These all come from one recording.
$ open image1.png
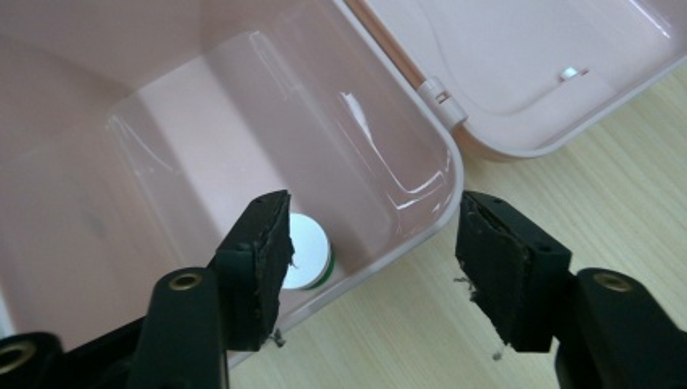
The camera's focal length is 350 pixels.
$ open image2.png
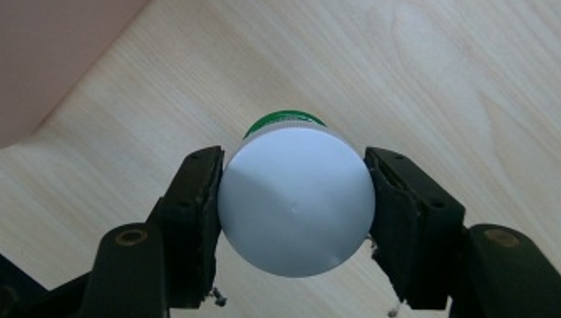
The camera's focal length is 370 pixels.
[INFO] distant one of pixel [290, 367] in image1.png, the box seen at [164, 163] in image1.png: The box seen at [164, 163] in image1.png
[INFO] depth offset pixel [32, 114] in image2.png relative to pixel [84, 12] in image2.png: 1.2 in
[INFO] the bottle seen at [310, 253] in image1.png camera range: 7.3 in
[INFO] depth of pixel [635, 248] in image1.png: 9.4 in
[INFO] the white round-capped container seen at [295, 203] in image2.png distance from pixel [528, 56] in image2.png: 7.7 in
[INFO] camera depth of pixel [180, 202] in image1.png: 9.9 in
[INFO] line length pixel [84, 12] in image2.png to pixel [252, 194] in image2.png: 4.4 in
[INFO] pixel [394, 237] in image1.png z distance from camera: 9.5 in
